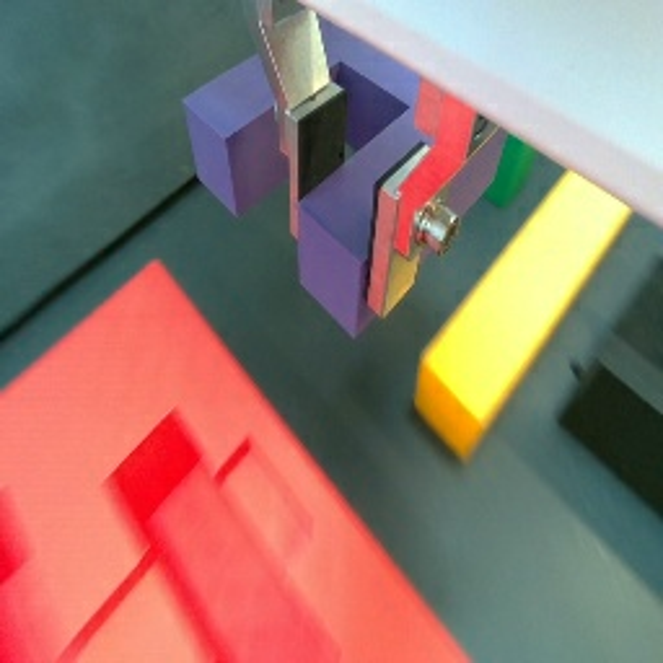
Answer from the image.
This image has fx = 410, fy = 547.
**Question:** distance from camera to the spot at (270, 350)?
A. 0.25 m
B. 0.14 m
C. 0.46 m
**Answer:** A. 0.25 m

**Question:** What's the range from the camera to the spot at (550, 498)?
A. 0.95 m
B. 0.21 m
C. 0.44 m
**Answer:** B. 0.21 m

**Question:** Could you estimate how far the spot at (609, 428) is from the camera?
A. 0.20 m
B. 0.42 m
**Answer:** A. 0.20 m

